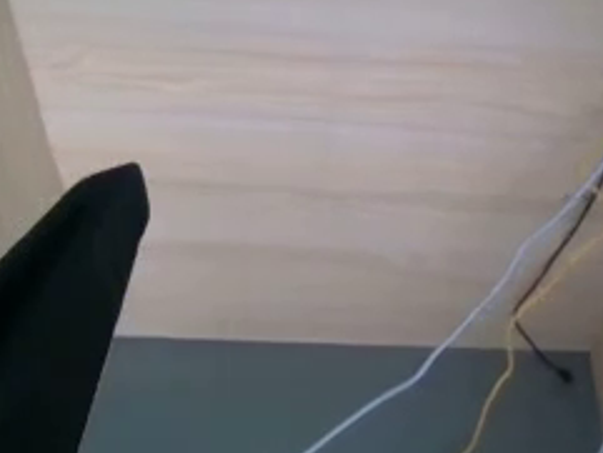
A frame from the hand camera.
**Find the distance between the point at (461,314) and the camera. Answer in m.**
The camera sees the point at (461,314) at a depth of 1.158 m.

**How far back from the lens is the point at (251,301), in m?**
Along the camera's viewing axis, the point at (251,301) is 1.173 m out.

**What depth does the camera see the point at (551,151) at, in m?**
Looking through the camera, the point at (551,151) is about 0.933 m away.

